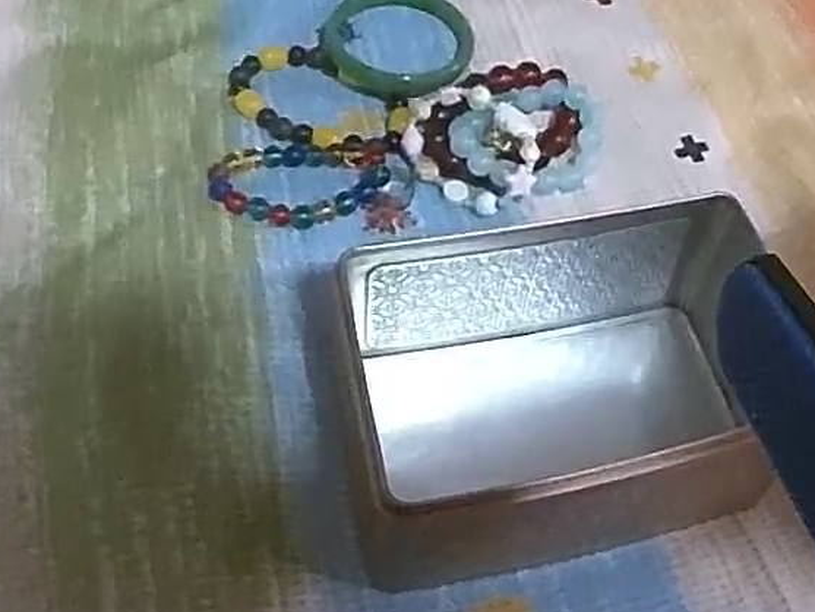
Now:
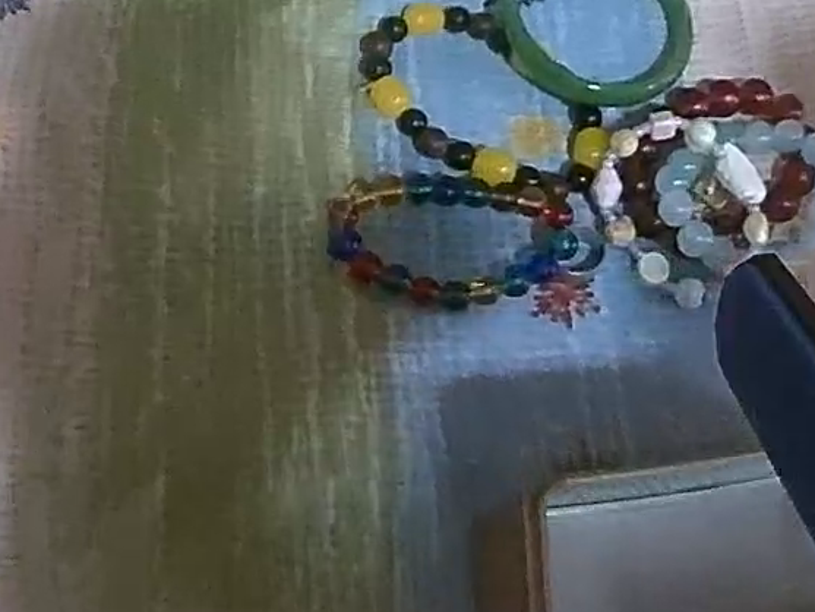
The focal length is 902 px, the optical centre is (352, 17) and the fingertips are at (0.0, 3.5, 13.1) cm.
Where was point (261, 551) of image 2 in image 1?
[166, 388]
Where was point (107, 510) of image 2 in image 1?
[51, 373]
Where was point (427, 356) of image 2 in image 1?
[286, 259]
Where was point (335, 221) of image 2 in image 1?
[213, 178]
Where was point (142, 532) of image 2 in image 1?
[78, 385]
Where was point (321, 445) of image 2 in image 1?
[209, 314]
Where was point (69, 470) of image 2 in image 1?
[23, 347]
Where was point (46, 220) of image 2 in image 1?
[6, 200]
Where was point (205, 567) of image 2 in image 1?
[126, 404]
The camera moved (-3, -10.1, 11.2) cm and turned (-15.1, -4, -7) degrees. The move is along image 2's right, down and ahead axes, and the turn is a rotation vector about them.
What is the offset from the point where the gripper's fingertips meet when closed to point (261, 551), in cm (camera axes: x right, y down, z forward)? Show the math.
Match in image 1: (166, 388)
Lens distortion: too large to triangulate
Depth ≈ 21.2 cm
Right of the camera ≈ -2.5 cm
Down from the camera ≈ 14.4 cm
Offset = (right, down, depth) - fingertips = (-2.5, 14.4, 21.2) - (0.0, 3.5, 13.1) = (-2.5, 10.9, 8.1) cm
If I closed now, would that point be between the fingertips? no
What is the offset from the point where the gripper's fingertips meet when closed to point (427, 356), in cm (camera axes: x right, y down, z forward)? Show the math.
Match in image 1: (286, 259)
Lens distortion: large, but it has little effect on this depth
With the camera's turn undone = (286, 259) rotated by (15.1, 4, 7) degrees = (337, 10)
Disparity in y = 10 - 356 = -346 px
Pixels from centre = 10 - 17 = -7 px
Depth = (focal length * move down - pixels from centre * move ahead) / disparity = (902 * (-10.1) - (-7) * 11.2) / (-346) = (-9110.2 - (-78.4)) / (-346) = -9031.8 / (-346) = 26.1 cm
Right of the camera ≈ 2.3 cm
Down from the camera ≈ 10.3 cm
Offset = (right, down, depth) - fingertips = (2.3, 10.3, 26.1) - (0.0, 3.5, 13.1) = (2.3, 6.8, 13.0) cm
If I closed now, would that point be between the fingertips? no
